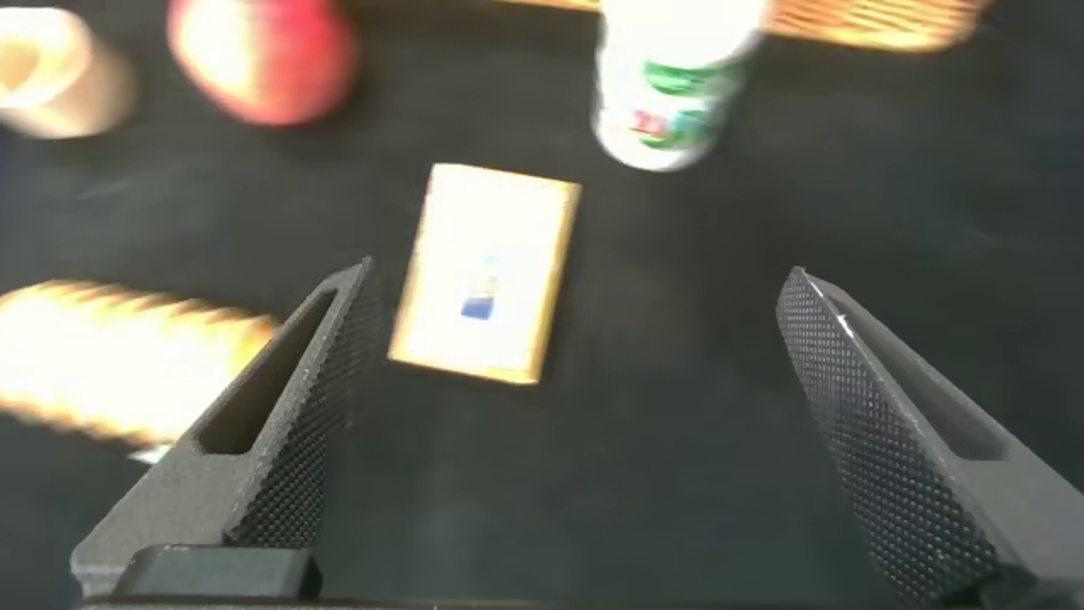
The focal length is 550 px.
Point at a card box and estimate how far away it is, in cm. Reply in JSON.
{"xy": [488, 273], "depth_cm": 25.1}
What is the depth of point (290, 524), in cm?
8.2
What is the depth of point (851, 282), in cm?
24.7
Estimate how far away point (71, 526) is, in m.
0.262
